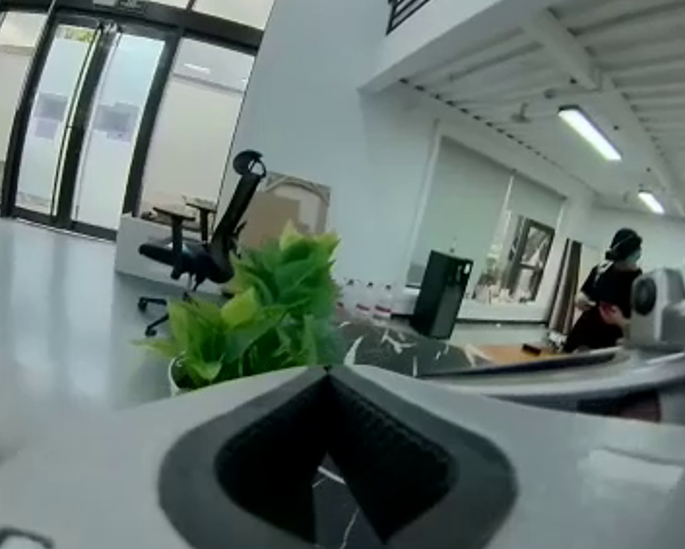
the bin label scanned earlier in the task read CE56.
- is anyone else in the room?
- yes, there's someone in dark clothes over on the right.
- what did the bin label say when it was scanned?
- the bin label read CE56.
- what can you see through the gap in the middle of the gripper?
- a dark surface with thin white lines
- Point [546, 177] — depth in m?
- Its depth is about 4.40 metres.
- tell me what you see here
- a tilted view of a bright white room with a leafy green plant, an office chair, glass doors on the left and a person in dark clothes on the right, with the gripper in front.
- Answer this for the image: point [290, 173] closer to the camera than the black office chair near [204, 251]? Answer yes or no.
- No
